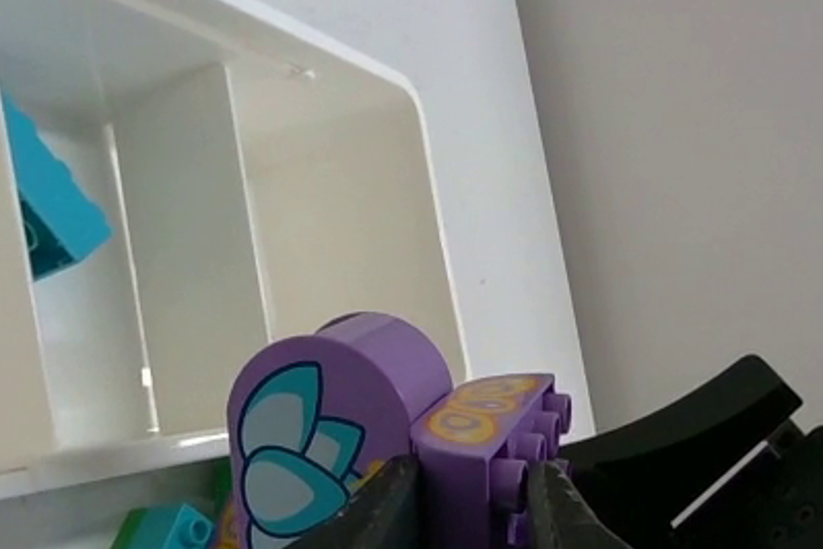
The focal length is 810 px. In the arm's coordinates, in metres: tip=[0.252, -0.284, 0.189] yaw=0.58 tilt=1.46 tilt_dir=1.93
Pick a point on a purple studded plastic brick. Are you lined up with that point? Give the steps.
Purple studded plastic brick: pixel (498, 426)
Where the gripper would land if lowered straight down: (486, 474)
Error right in the image ≈ -0.001 m
Error up in the image ≈ 0.009 m
Image right, in the arm's axes = (cos(yaw), sin(yaw)) = (cos(0.58), sin(0.58)) = (0.836, 0.548)
Image up, in the arm's axes = (-sin(yaw), cos(yaw)) = (-0.548, 0.836)
Move = error right × image right + error up × image up = -0.001 × (0.836, 0.548) + 0.009 × (-0.548, 0.836) = (-0.006, 0.007) m
Target = tip + move = (0.252, -0.284) + (-0.006, 0.007) = (0.246, -0.277) m
Distance to move = √((-0.006)² + 0.007²) = 0.009 m
Lined up (within 0.02 m)? 0.009 < 0.02, so yes
